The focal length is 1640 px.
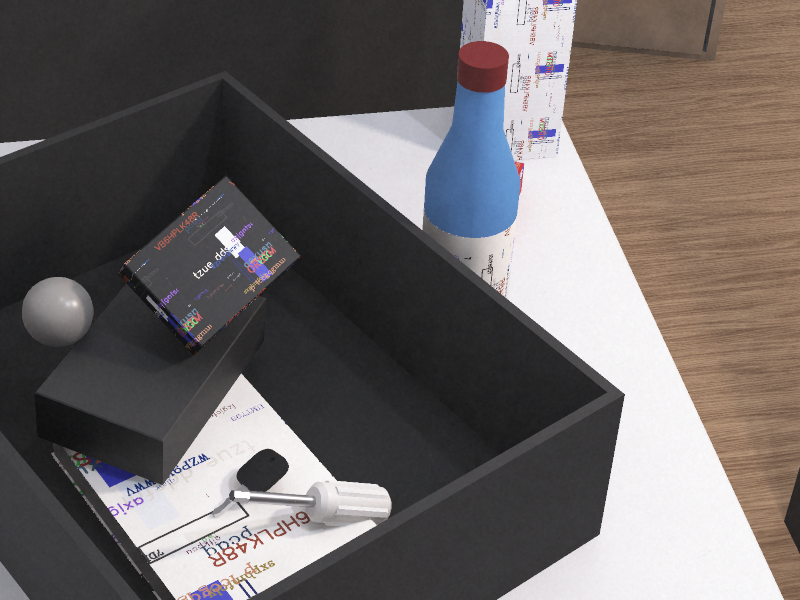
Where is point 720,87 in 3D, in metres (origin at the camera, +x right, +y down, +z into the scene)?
(0.480, -0.318, 2.459)

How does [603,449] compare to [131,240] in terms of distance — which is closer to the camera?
[603,449]

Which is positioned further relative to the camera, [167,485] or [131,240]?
[131,240]

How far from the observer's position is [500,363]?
1001 mm

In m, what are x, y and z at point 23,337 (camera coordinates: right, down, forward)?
(-0.254, 0.025, 1.109)

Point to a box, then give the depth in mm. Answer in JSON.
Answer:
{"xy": [209, 265], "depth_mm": 993}

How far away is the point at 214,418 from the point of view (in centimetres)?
102.3

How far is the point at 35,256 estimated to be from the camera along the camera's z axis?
112.3 centimetres

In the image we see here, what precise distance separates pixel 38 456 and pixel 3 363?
0.091 metres

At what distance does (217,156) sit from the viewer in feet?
3.879

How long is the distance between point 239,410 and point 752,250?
128.1 cm

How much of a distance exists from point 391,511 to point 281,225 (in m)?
0.252

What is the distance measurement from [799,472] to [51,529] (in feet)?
3.589

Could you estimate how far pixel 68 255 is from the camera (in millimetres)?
1142

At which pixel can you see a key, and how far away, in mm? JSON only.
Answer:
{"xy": [258, 475], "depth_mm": 969}

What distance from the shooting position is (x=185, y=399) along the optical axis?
0.978 meters

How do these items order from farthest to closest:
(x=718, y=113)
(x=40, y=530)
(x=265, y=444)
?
(x=718, y=113) → (x=265, y=444) → (x=40, y=530)

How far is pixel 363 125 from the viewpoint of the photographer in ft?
4.313

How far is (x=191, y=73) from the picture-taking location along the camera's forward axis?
1.460 m
